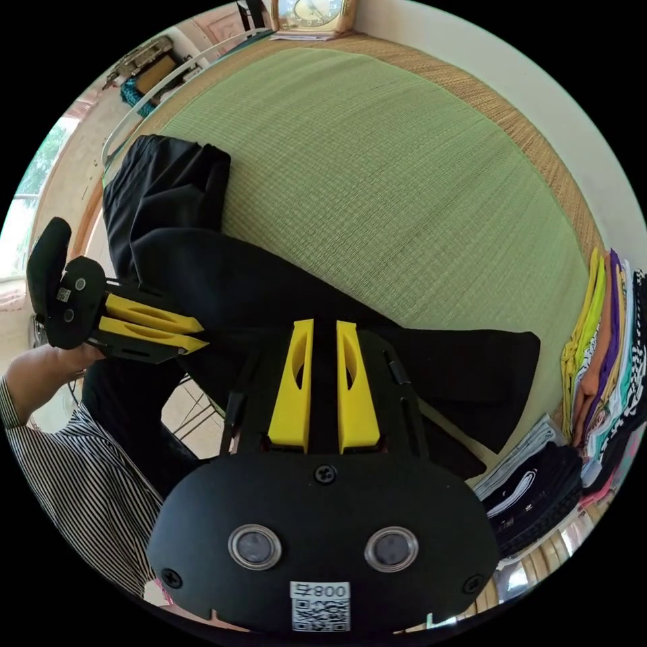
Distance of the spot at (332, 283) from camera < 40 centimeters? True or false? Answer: True.
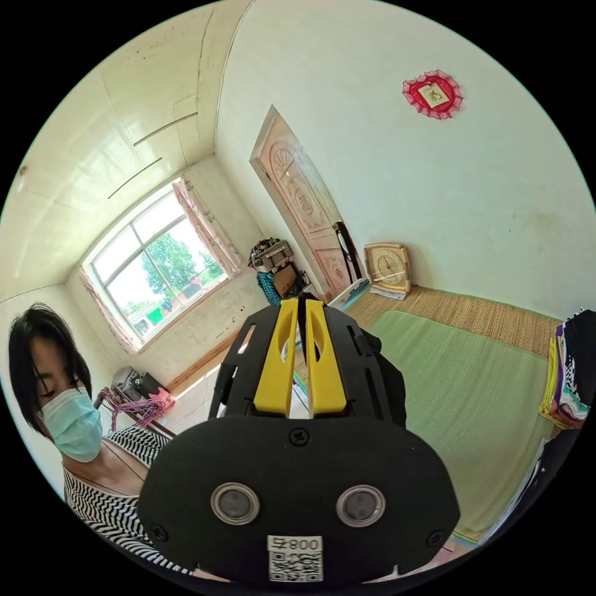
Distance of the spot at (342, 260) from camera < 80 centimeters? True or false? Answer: False.
